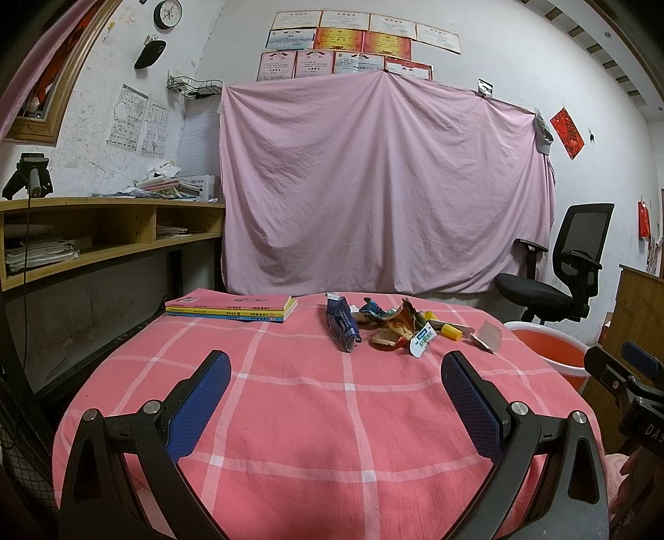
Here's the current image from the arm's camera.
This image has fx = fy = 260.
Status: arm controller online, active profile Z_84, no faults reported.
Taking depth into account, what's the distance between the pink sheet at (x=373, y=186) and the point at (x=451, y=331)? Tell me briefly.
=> Close to 92.4 centimeters.
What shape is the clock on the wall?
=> round
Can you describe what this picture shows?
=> Two black gripper fingers reach over a table with a pink checked cloth, which holds a stack of books and a pile of wrappers, in a room with a hanging pink sheet, a wooden shelf and an office chair.
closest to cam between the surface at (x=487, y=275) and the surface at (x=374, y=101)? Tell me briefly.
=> Closer: the surface at (x=374, y=101)
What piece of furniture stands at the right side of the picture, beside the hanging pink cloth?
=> a black office chair
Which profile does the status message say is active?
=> Z_84
